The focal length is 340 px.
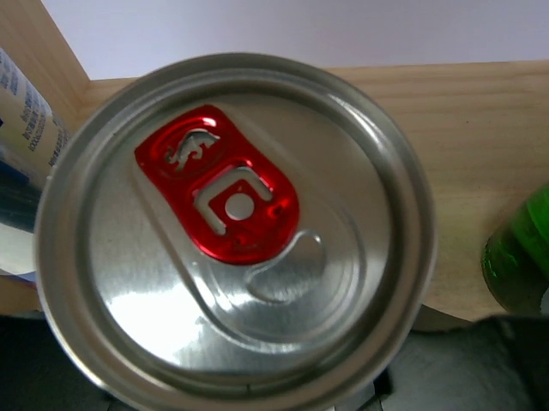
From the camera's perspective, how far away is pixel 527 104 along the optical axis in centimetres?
22.8

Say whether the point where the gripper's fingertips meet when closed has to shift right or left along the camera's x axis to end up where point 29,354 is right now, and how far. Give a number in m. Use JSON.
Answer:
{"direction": "left", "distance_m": 0.016}

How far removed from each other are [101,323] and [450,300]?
0.581 feet

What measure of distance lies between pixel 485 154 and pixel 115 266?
236 mm

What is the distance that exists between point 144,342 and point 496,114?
264 millimetres

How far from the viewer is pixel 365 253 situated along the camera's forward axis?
0.033m

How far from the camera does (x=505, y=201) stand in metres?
0.194

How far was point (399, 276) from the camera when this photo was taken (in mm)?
33

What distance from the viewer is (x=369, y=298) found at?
0.032 metres

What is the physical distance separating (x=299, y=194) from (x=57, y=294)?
2.5cm

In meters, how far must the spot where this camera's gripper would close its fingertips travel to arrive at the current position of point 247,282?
0.119

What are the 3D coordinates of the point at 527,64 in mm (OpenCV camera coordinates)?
(189, -107, 247)

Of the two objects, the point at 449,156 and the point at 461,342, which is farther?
the point at 449,156

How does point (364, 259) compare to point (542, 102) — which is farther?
point (542, 102)

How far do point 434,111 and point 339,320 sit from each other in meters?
0.232

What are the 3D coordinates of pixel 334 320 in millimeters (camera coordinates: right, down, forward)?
(6, 10, 30)

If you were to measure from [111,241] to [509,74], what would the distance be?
296 mm

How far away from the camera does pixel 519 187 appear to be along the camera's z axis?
198 mm

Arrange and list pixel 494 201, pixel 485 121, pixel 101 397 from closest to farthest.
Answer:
pixel 101 397 → pixel 494 201 → pixel 485 121

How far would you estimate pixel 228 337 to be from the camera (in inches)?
1.16

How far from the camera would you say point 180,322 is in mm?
30

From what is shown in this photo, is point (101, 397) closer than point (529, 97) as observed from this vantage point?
Yes

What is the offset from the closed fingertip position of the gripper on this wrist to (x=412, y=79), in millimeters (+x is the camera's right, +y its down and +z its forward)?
(106, -111, 91)

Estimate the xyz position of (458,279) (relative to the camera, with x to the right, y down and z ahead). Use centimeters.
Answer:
(9.7, 3.8, 17.4)

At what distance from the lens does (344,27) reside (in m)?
0.239

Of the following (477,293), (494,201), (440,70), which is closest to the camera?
(477,293)

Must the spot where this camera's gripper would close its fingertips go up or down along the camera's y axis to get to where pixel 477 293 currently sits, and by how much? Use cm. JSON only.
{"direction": "down", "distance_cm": 2.6}
